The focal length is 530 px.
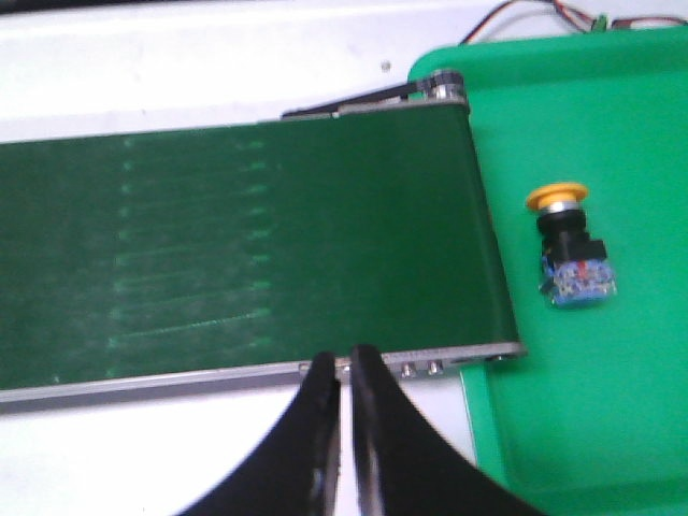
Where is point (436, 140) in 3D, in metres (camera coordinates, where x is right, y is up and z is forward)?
(0.056, 0.061, 0.310)

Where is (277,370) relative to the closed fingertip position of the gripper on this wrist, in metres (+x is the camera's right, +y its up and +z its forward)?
(-0.034, -0.030, 0.145)

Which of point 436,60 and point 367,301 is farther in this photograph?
point 436,60

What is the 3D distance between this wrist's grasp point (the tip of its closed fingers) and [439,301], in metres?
0.16

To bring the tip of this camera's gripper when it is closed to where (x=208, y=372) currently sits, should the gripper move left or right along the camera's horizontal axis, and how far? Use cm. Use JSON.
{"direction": "left", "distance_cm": 6.8}

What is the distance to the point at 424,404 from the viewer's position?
0.32 m

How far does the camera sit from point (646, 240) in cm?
35.8

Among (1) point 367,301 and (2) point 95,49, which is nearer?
(1) point 367,301

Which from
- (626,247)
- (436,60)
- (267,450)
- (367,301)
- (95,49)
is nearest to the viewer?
(267,450)

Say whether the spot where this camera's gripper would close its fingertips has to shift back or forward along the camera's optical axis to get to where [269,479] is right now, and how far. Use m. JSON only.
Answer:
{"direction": "back", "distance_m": 0.049}

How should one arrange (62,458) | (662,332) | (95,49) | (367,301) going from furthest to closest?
(95,49) → (662,332) → (62,458) → (367,301)

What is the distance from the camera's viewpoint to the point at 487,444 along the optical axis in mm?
282

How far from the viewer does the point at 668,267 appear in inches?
13.78

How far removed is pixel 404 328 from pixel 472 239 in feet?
0.20

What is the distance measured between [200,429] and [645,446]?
0.848ft

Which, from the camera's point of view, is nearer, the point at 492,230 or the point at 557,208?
the point at 492,230

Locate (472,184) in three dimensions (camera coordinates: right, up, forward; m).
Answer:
(0.074, 0.035, 0.299)

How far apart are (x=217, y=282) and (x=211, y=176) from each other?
2.50 inches

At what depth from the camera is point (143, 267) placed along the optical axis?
281 millimetres

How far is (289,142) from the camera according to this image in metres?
0.31

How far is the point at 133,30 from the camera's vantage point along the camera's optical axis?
17.07 inches

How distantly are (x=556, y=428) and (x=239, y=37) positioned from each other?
365 millimetres

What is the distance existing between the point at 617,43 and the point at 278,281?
0.996ft

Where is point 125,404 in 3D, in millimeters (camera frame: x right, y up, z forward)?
(-130, -96, 322)

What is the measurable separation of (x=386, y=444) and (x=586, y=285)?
27.6cm

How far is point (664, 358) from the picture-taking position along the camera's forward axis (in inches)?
12.84

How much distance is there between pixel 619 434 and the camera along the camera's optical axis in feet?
1.01
